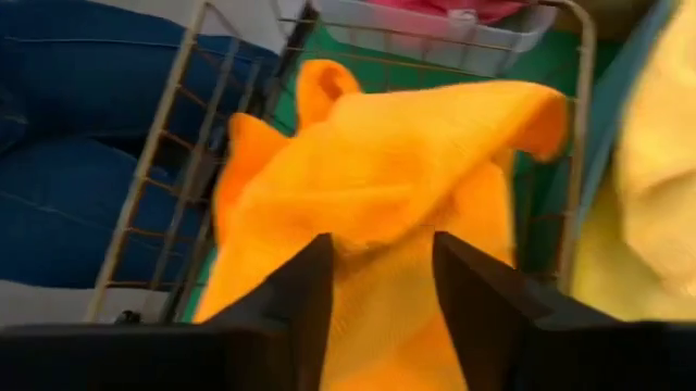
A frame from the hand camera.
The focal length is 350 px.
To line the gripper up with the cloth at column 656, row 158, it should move 123 millimeters right and 18 millimeters up.
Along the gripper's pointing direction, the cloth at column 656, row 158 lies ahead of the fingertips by 51 millimeters.
